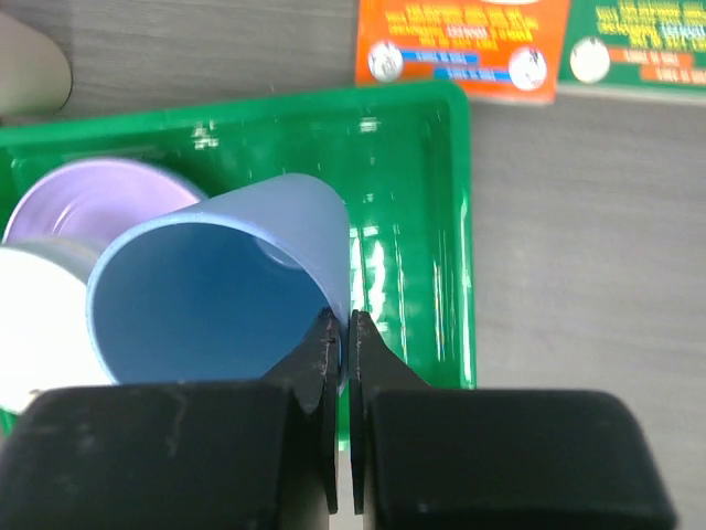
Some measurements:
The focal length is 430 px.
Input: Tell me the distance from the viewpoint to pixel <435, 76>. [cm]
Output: 28.1 cm
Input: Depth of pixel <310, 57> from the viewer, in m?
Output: 0.308 m
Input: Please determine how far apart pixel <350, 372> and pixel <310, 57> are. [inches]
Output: 11.0 in
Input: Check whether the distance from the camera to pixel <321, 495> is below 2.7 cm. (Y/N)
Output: N
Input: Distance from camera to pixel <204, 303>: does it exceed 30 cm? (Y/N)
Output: N
